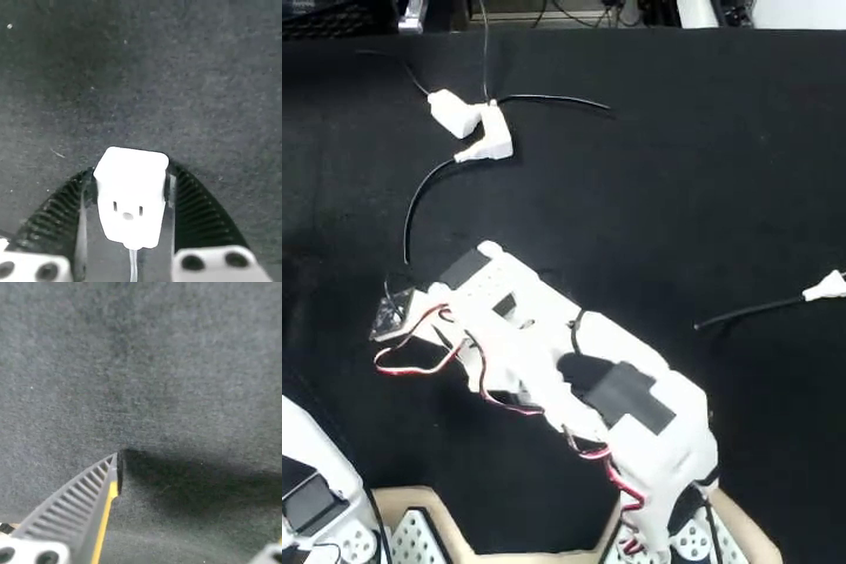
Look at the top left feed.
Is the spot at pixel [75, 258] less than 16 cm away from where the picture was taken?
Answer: Yep
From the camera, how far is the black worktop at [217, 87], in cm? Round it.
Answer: 10 cm
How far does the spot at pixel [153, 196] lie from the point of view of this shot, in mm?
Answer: 118 mm
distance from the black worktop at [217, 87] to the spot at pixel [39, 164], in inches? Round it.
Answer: 4 in
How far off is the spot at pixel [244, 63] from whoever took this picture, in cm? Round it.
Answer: 9 cm
